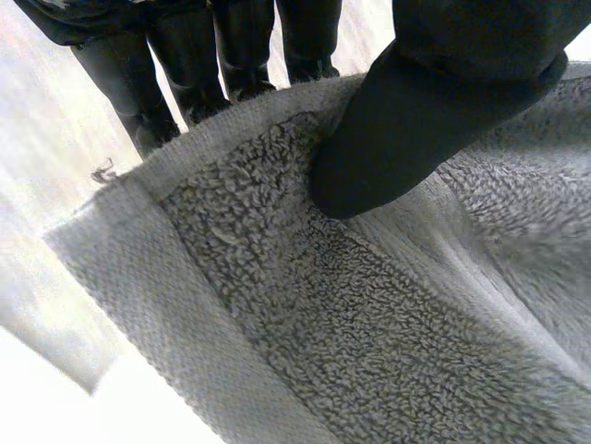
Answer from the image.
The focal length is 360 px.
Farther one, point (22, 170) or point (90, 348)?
point (90, 348)

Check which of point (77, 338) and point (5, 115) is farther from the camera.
point (77, 338)

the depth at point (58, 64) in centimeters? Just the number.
46.6

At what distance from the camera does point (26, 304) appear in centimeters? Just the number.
50.3

